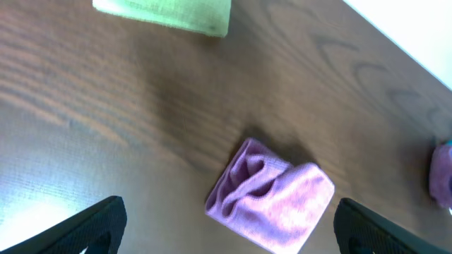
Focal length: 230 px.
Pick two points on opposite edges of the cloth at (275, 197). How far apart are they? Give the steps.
Real span: about 13.7 cm
Edge pixels: (226, 168), (316, 222)
Span in pixels = sqrt((316 - 226)^2 + (222 - 168)^2) = 105 px
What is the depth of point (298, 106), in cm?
34.4
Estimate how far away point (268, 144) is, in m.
0.319
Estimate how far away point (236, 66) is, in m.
0.305
